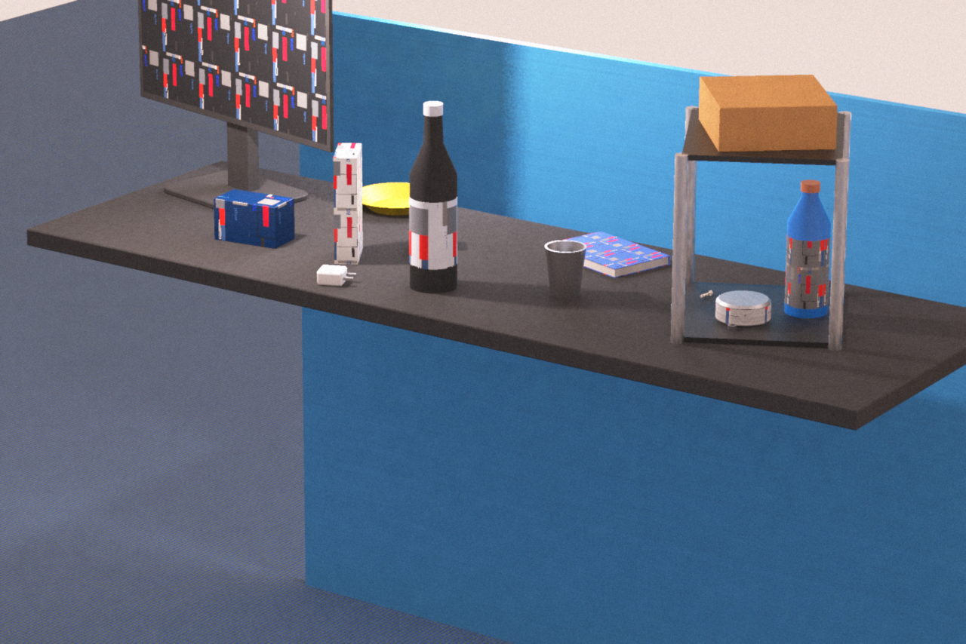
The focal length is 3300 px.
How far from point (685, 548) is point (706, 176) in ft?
2.288

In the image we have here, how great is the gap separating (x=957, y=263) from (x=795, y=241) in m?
0.491

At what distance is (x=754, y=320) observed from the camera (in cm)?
504.4

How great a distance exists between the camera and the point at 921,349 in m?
4.982

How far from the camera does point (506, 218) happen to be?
5631 millimetres

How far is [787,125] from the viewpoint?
4927 millimetres

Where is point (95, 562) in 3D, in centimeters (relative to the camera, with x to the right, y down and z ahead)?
(-77.1, 48.0, 656.4)

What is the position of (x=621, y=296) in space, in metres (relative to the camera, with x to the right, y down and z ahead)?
(0.219, -0.040, 5.221)

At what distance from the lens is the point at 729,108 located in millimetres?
4911

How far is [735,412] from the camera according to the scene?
18.955 ft

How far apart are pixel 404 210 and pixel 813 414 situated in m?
1.106

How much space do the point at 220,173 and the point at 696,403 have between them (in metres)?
0.937

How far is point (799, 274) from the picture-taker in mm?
5075

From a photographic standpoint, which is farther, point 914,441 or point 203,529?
point 203,529

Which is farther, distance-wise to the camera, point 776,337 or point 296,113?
point 296,113

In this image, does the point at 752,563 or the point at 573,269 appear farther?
the point at 752,563

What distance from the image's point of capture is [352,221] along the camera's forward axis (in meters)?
5.352
